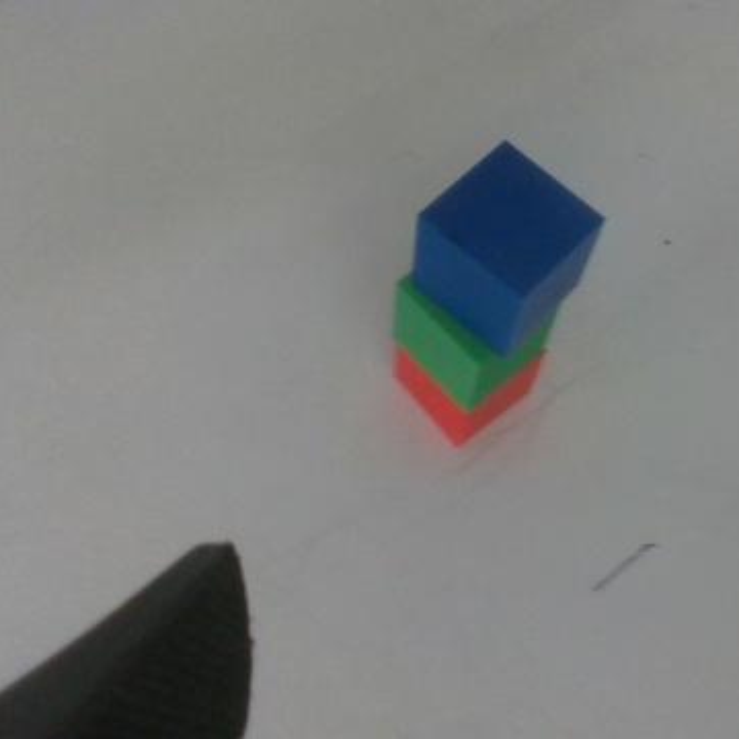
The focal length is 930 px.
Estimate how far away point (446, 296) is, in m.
0.37
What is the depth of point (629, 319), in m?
0.52
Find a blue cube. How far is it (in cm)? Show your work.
Pixel: (503, 228)
Edges: (448, 310), (556, 181)
Size in the image = √((556 − 448)² + (310 − 181)²) = 168 px
True size ≈ 6.6 cm
Depth = focal length × true size / size in the image = 930 × 6.6 / 168 = 36.5 cm
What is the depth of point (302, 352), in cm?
47.9
